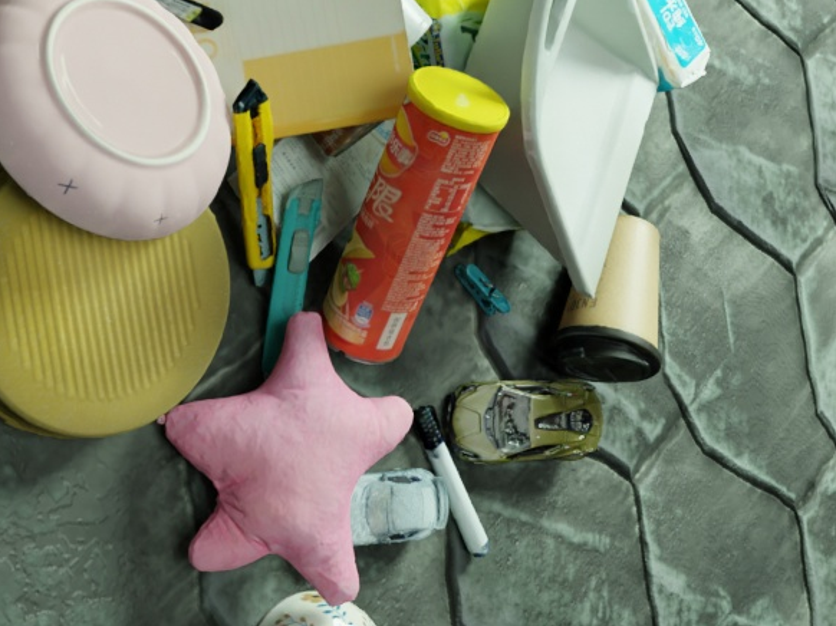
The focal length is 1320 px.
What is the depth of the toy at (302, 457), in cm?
92.1
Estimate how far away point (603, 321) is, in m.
1.079
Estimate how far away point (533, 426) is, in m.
1.060
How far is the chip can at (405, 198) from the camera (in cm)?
93.2
